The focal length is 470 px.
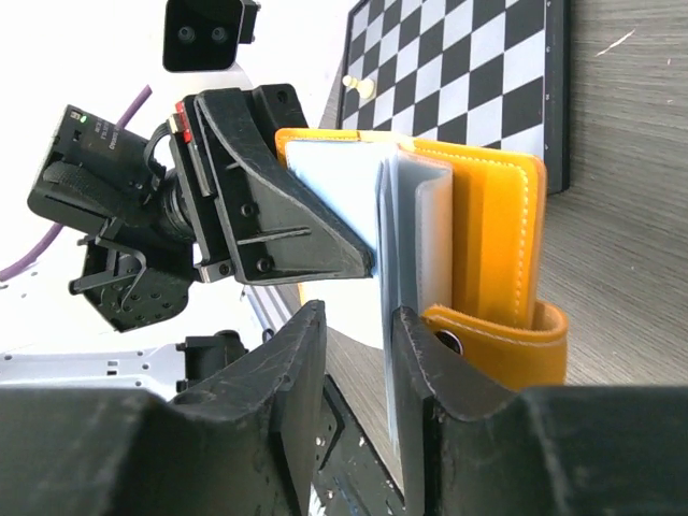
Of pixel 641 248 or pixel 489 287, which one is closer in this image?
pixel 489 287

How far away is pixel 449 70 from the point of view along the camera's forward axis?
15.61 inches

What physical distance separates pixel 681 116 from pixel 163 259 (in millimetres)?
335

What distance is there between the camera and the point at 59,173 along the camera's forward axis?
0.269 metres

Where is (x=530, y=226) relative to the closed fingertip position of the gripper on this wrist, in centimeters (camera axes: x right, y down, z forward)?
(5.1, -2.7, -1.4)

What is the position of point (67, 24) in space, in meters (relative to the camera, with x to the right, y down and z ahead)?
(-0.336, -0.285, 0.578)

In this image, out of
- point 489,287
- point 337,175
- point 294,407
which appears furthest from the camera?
point 337,175

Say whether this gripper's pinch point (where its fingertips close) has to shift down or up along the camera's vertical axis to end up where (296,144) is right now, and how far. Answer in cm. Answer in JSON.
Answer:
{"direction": "up", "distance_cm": 7.1}

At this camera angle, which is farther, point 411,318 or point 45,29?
point 45,29

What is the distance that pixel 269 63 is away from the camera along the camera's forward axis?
678 mm

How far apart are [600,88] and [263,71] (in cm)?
50.5

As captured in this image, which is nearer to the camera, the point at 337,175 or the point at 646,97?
the point at 337,175

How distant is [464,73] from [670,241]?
0.702ft

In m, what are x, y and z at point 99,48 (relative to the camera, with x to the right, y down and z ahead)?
(-0.309, -0.265, 0.601)

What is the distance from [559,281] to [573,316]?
0.025 metres

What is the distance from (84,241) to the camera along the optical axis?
13.79 inches

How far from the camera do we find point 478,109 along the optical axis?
35.8 centimetres

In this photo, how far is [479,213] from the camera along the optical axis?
0.149 meters

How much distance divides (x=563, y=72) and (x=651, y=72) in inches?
2.03

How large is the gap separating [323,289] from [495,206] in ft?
0.364

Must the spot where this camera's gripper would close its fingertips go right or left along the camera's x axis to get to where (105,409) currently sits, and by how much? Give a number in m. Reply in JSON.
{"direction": "left", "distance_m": 0.022}

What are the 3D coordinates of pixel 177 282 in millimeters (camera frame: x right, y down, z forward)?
(-118, 17, 337)

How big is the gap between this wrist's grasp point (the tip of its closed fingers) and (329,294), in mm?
82

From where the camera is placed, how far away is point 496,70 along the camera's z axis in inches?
13.69

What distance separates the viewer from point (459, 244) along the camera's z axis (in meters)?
0.158

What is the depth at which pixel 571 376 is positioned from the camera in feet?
0.905

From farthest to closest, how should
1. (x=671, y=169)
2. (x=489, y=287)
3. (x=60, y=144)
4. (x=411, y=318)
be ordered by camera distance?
1. (x=60, y=144)
2. (x=671, y=169)
3. (x=489, y=287)
4. (x=411, y=318)
